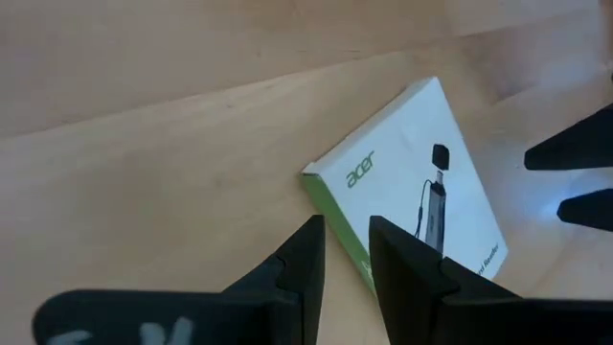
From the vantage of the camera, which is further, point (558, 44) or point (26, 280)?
point (558, 44)

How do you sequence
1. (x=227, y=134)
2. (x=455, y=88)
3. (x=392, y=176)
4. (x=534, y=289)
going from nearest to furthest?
(x=227, y=134), (x=392, y=176), (x=455, y=88), (x=534, y=289)

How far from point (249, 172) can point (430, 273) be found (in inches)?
2.98

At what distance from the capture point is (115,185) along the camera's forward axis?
9.6 centimetres

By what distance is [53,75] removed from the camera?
0.291ft

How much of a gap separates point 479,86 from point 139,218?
0.210 metres

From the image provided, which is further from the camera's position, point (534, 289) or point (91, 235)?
point (534, 289)

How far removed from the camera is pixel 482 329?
44mm

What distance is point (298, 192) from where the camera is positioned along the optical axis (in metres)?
0.130

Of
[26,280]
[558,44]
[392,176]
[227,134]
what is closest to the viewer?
[26,280]

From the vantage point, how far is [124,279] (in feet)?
0.315

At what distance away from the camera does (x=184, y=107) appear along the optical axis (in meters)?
0.107

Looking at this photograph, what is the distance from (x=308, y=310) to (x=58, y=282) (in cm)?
7.5

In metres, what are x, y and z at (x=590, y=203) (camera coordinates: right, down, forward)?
(0.117, 0.011, 0.127)

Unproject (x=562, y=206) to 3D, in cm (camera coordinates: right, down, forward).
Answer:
(11.0, 1.3, 13.3)

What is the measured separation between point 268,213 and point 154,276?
45mm

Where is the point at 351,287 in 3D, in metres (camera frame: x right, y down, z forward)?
(0.020, 0.051, 0.144)

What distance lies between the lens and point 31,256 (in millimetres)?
85

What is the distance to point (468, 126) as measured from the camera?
19.6cm

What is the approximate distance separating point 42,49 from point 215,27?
5.2 centimetres

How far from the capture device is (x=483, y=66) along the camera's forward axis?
0.681ft

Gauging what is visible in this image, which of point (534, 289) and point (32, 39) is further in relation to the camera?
point (534, 289)

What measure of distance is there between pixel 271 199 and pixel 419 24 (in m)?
0.133
